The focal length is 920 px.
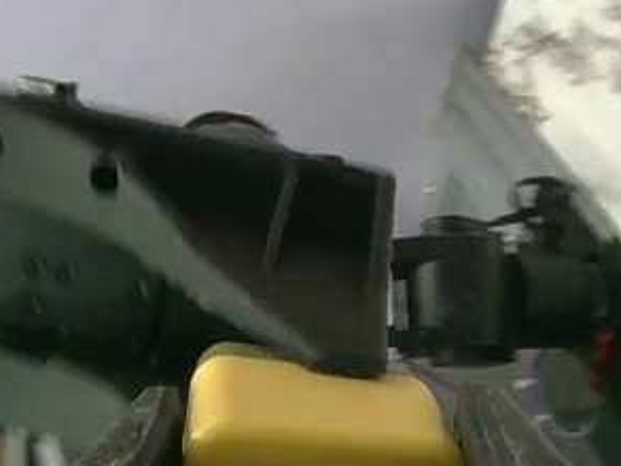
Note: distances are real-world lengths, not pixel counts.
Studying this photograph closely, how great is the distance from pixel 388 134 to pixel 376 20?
110 mm

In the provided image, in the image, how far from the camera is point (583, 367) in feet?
1.946

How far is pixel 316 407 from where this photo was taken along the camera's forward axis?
0.423 ft

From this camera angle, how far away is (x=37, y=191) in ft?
0.685

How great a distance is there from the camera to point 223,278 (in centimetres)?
17.3

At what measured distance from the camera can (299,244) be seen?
0.660 feet

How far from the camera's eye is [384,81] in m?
0.796

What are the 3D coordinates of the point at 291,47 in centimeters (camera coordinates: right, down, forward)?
(-1.4, -15.0, 76.2)

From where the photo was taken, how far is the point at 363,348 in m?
0.152

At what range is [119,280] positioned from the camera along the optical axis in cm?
22.7

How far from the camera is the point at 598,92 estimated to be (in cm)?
59.9

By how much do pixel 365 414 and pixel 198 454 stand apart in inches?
0.93

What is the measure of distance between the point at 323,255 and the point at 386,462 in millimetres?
84

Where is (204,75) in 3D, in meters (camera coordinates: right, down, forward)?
(-0.084, -0.126, 0.759)

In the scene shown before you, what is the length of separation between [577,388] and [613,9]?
0.819 ft

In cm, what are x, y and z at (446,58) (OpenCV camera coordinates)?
(11.8, -15.0, 79.6)

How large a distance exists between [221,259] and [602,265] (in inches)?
17.61

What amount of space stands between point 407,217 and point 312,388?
0.758 metres
